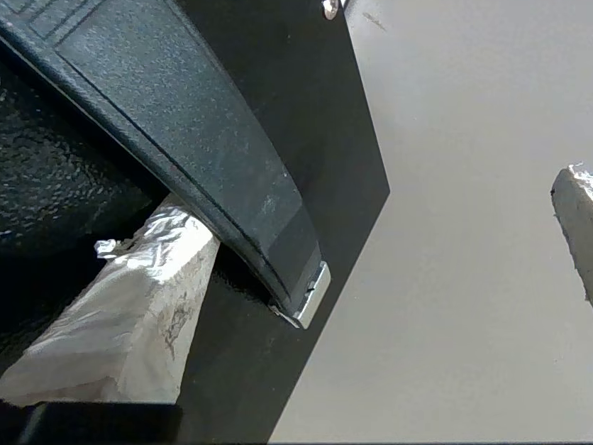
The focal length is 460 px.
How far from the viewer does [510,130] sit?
0.34m

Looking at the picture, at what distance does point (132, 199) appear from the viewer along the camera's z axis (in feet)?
0.37

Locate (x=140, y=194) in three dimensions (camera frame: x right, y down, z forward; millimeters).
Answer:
(-36, -7, 113)

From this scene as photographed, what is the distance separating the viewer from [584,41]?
1.098 ft

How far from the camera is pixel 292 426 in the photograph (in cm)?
33.0

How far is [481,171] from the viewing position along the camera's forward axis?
0.34 m

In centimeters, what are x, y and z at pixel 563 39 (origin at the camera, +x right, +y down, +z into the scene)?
(21.6, -14.9, 34.2)

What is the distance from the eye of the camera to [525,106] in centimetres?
33.9

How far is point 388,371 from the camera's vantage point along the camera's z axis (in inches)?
12.60

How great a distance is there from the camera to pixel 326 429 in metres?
0.32

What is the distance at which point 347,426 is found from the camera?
31.3 centimetres

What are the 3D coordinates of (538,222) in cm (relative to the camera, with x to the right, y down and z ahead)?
(18.4, 0.0, 32.7)
